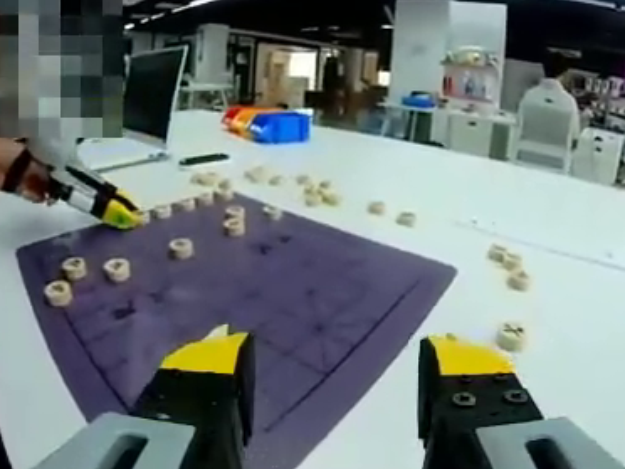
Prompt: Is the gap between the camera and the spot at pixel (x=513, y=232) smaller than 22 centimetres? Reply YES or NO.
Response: NO

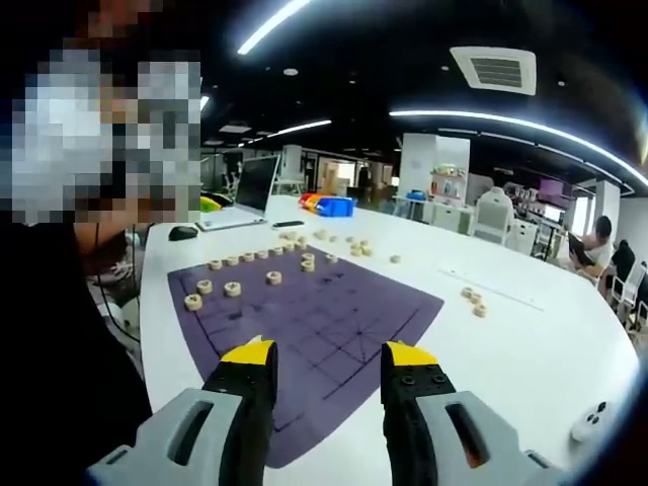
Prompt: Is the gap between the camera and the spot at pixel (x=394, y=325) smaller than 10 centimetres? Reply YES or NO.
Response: NO

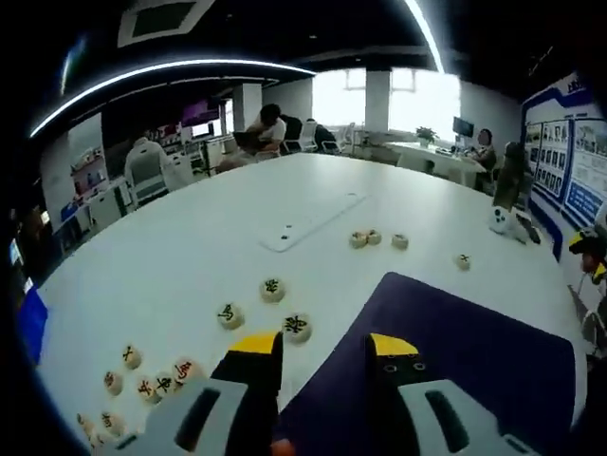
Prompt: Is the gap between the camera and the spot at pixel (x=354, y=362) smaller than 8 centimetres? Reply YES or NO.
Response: NO

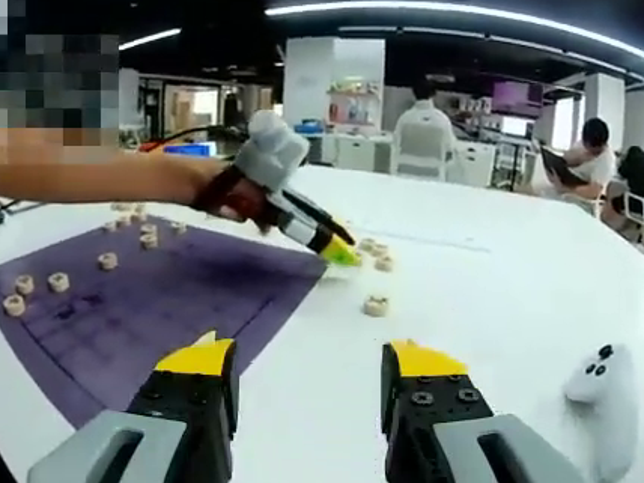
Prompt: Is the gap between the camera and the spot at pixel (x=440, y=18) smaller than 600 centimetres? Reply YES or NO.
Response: YES

